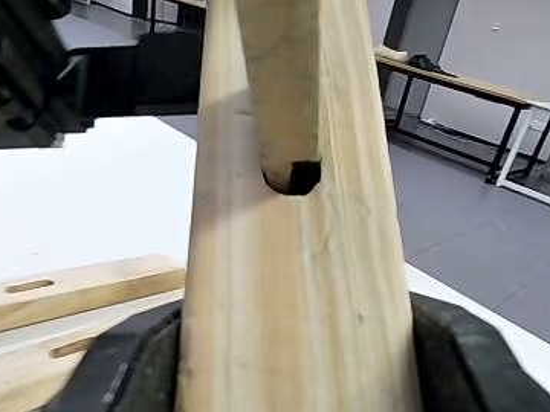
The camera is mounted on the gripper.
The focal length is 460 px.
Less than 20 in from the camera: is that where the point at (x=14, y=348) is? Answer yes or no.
Yes
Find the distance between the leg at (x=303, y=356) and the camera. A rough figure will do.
8 cm
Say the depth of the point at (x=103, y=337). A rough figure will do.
7 cm
